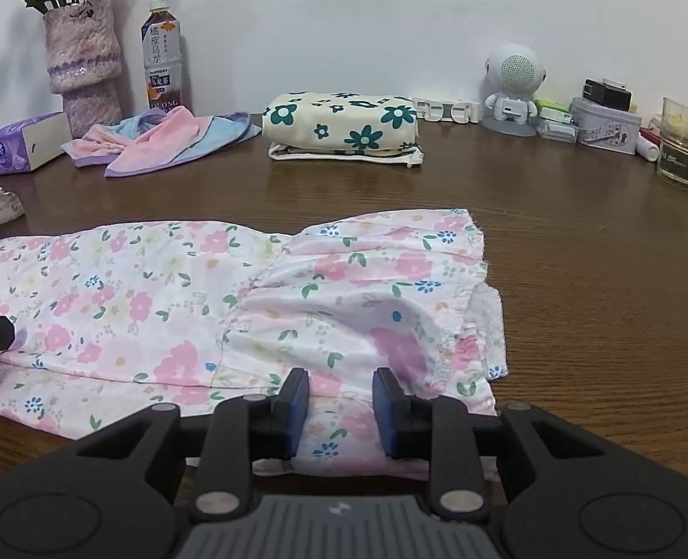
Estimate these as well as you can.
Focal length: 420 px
Straight-line distance, the surface at (568, 478) to the surface at (54, 195): 49.6 centimetres.
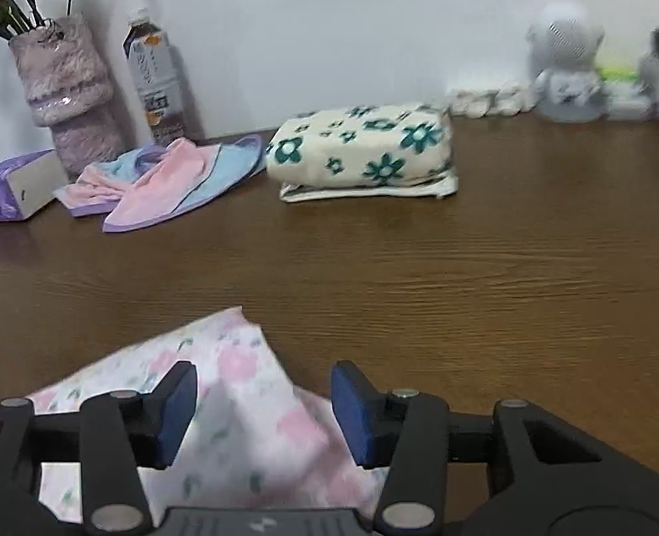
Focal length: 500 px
Straight-line distance, the surface at (257, 117) to the surface at (185, 207): 26.5 centimetres.
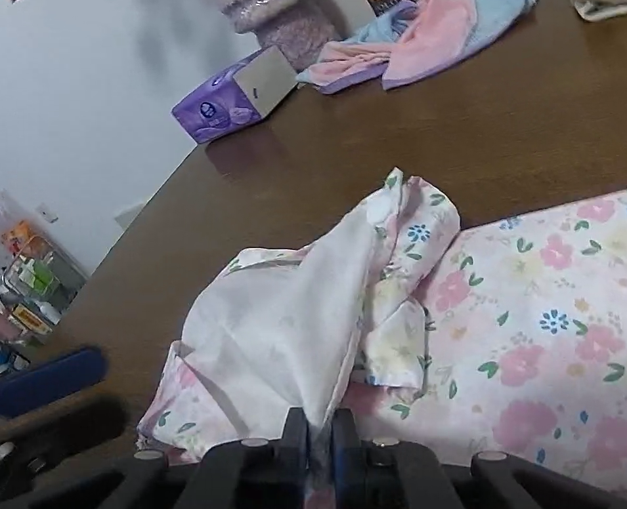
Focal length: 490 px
Straight-line distance, the surface at (90, 145) to the surface at (267, 508): 127.9 centimetres.
